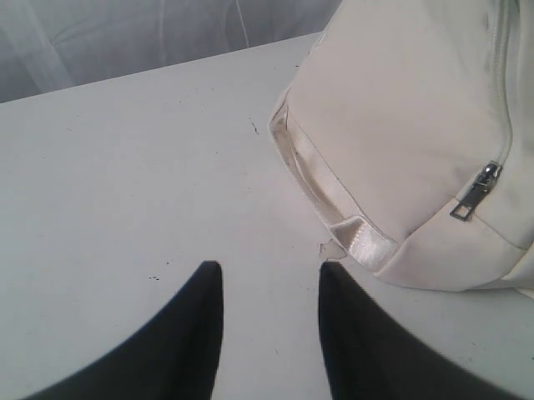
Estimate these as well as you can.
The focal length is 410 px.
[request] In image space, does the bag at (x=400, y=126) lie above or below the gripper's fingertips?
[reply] above
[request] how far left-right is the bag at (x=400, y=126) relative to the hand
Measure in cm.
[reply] right 9.3
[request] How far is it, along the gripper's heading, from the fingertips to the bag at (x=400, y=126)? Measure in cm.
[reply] 18.2
